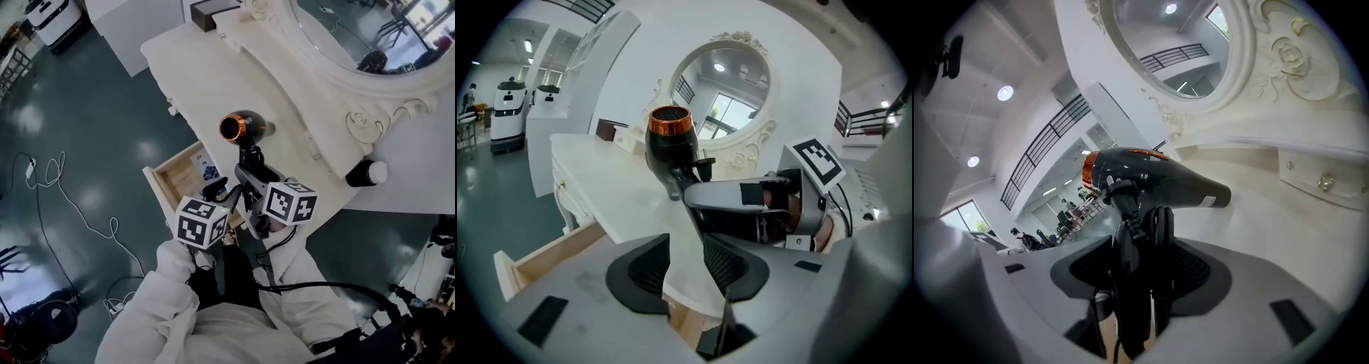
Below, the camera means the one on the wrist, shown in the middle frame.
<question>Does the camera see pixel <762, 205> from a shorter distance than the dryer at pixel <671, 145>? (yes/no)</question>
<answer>Yes.</answer>
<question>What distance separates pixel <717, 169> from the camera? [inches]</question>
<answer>17.9 inches.</answer>
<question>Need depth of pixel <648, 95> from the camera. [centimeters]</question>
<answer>51.4 centimeters.</answer>
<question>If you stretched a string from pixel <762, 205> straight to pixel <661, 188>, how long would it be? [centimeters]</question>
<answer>30.2 centimeters.</answer>
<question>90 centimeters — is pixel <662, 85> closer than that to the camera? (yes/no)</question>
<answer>Yes.</answer>
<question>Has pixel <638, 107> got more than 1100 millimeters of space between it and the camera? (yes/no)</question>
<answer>No.</answer>
